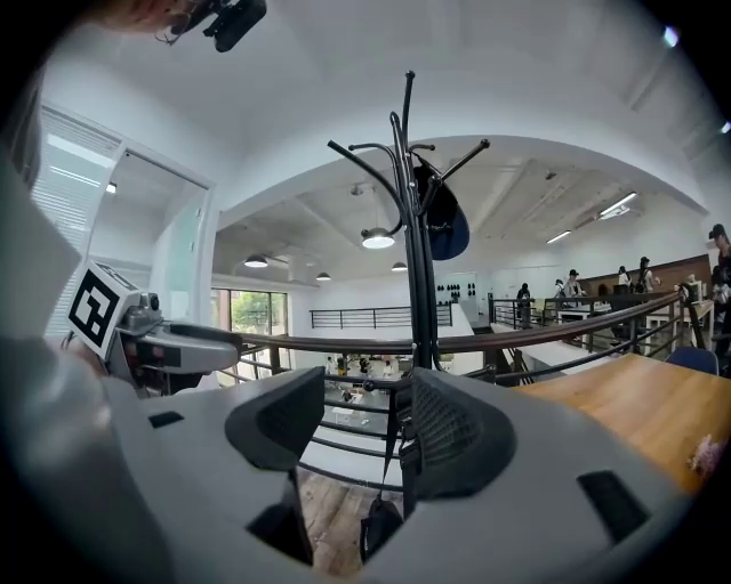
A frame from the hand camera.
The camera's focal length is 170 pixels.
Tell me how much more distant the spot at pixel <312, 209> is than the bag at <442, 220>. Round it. 309 cm.
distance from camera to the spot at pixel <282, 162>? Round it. 113 cm.
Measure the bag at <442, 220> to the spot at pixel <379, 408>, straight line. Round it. 93 cm.
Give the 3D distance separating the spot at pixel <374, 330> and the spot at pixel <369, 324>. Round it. 28 cm.
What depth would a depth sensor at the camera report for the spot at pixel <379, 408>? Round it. 82 cm.
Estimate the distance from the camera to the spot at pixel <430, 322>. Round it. 31 cm.
